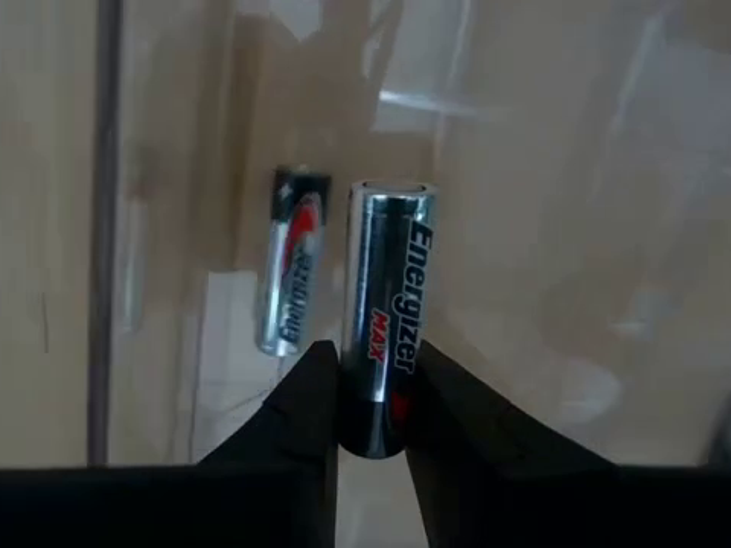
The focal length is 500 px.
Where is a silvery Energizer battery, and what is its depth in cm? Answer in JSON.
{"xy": [299, 195], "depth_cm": 13.3}
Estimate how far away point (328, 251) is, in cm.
14.3
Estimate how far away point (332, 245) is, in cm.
14.2
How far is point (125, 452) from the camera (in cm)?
15.9
